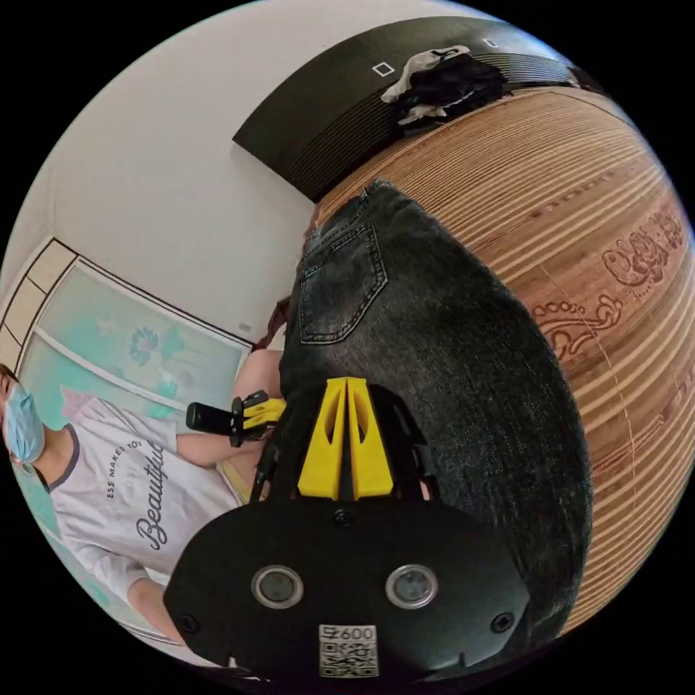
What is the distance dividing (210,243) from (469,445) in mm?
1864

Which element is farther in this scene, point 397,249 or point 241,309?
point 241,309

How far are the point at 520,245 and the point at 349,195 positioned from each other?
633 millimetres

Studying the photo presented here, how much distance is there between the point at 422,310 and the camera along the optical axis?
19.5 cm

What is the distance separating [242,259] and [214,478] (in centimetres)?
155.2

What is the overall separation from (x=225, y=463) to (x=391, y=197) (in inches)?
28.92

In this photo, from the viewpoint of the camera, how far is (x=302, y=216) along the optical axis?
3.724 feet

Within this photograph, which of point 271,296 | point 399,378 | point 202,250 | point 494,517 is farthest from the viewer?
point 271,296

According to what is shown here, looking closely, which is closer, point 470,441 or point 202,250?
point 470,441

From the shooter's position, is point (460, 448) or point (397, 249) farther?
point (397, 249)

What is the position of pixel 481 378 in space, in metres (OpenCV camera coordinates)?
(0.103, 0.016, 0.141)

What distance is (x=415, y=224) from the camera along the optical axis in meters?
0.225

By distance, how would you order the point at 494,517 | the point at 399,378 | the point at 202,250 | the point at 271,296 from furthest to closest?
the point at 271,296 → the point at 202,250 → the point at 399,378 → the point at 494,517

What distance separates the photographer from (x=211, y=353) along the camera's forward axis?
74.96 inches

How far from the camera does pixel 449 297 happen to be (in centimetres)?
17.7

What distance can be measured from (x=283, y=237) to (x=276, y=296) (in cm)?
60.6

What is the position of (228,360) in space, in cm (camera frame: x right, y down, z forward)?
(-131.8, 2.1, 202.8)

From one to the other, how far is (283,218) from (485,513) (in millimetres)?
1564

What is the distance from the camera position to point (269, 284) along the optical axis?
1.639 metres

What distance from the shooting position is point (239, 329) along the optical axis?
6.853 ft

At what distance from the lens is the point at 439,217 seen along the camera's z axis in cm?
26.7

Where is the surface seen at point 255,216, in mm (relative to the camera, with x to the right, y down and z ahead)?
(-628, -952, 1111)

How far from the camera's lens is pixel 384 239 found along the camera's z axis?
0.267 m
